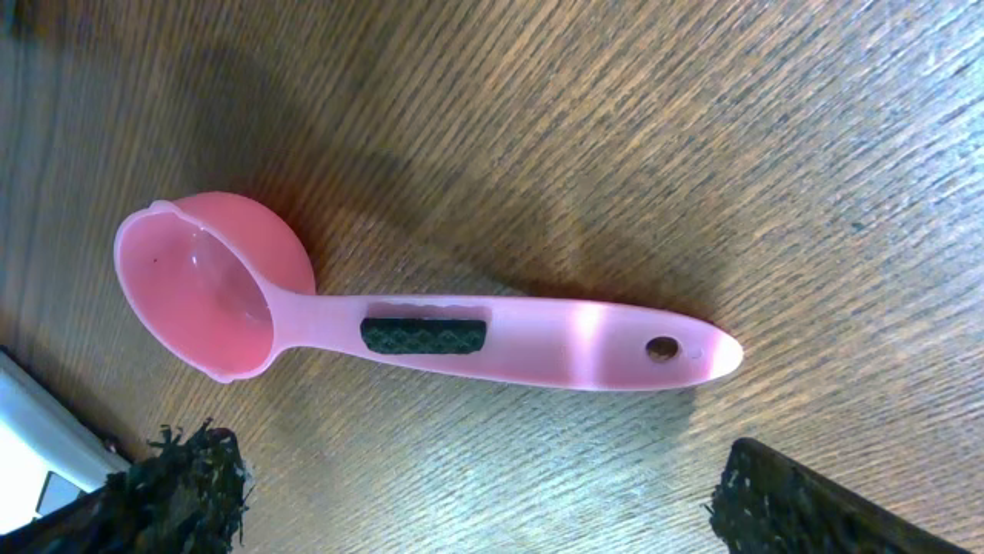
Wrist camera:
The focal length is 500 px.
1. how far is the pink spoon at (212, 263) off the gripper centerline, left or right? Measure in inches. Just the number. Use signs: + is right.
-2.9
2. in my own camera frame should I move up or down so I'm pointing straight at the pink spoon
up
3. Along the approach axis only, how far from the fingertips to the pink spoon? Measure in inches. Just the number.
2.0
